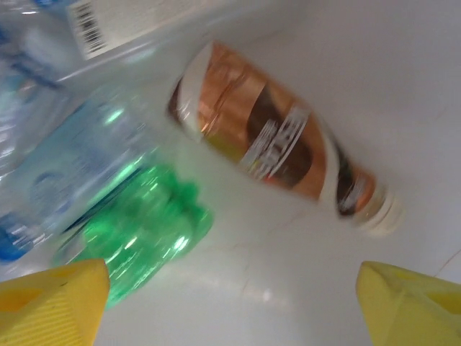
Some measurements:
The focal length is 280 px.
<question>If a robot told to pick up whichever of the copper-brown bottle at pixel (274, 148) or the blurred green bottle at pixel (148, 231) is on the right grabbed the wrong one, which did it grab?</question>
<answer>The blurred green bottle</answer>
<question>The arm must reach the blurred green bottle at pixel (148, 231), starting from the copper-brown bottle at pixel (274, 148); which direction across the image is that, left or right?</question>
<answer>Left</answer>
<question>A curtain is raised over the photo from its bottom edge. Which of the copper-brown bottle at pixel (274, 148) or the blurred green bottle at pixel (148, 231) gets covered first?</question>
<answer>The blurred green bottle</answer>
